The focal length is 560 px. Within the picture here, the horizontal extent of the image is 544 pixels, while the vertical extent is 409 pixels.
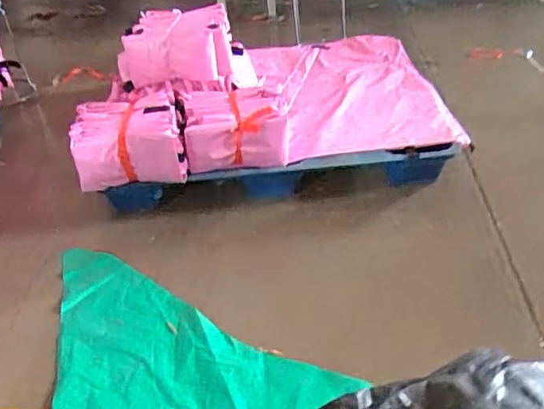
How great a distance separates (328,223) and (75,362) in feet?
2.837

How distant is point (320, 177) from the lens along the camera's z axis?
177.2 centimetres

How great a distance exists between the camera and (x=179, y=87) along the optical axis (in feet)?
6.223

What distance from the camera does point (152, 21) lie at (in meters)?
2.051

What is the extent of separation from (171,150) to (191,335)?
0.564m

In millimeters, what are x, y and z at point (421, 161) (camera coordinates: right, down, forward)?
(460, -132, 1735)

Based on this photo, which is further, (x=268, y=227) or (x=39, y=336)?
(x=268, y=227)

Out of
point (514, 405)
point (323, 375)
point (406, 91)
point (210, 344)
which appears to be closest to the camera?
point (514, 405)

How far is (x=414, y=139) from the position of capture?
67.81 inches

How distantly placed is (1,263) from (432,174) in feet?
4.762

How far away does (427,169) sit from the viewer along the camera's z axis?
1748 millimetres

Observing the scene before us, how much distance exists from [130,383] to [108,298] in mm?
292

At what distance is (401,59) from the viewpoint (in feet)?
7.143

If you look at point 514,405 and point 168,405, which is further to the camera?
point 168,405

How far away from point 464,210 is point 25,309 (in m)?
1.328

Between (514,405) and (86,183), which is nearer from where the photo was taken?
(514,405)

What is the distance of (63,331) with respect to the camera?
1461mm

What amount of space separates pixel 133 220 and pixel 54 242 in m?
0.282

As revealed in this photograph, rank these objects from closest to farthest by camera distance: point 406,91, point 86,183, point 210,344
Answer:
1. point 210,344
2. point 86,183
3. point 406,91

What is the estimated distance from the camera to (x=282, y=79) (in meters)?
2.198

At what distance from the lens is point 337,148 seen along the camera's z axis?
1741 mm

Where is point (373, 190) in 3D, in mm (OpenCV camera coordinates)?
(323, -44, 1784)

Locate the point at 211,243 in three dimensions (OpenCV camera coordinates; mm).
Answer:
(-197, 124, 1787)
